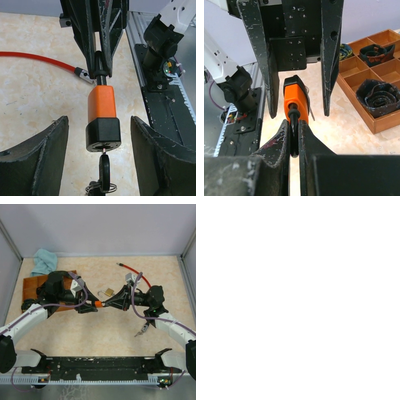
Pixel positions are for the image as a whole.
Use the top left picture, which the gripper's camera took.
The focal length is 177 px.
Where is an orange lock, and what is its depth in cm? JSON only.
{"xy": [101, 104], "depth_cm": 11.8}
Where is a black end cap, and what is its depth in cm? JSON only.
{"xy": [103, 134], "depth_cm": 10.7}
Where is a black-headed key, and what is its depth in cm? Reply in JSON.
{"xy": [105, 171], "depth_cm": 11.1}
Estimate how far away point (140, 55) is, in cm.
56.2
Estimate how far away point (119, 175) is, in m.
0.359
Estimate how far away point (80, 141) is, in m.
0.387
